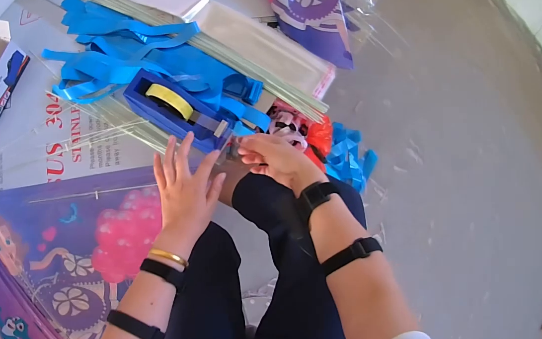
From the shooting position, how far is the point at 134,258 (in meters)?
0.54

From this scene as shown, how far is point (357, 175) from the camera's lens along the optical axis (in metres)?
1.14

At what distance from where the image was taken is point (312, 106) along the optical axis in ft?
2.10

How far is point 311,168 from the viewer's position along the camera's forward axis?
45.2 cm

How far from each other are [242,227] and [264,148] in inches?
25.36

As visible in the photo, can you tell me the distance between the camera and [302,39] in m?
0.67

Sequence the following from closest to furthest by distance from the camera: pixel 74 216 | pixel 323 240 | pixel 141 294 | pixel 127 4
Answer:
pixel 141 294, pixel 323 240, pixel 74 216, pixel 127 4

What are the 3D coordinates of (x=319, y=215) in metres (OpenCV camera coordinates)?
(0.071, 0.064, 0.430)

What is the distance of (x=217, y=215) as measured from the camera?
1.10m

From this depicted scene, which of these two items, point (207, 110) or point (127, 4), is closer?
point (207, 110)

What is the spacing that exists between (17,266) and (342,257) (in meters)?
0.65

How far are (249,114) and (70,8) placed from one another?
0.57 metres

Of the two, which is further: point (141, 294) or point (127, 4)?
point (127, 4)

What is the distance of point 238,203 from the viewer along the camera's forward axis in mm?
634

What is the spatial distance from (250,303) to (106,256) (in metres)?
0.61

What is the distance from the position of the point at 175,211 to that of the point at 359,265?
27.4 centimetres

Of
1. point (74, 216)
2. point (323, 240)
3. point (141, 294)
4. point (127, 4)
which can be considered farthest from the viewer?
point (127, 4)

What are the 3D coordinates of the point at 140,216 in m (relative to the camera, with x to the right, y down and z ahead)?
(-0.251, 0.092, 0.551)

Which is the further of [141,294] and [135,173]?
[135,173]

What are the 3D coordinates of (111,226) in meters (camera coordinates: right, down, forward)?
(-0.312, 0.116, 0.540)

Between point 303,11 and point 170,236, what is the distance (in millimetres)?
577

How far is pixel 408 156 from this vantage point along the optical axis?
1.19 m

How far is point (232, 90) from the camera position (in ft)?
2.05
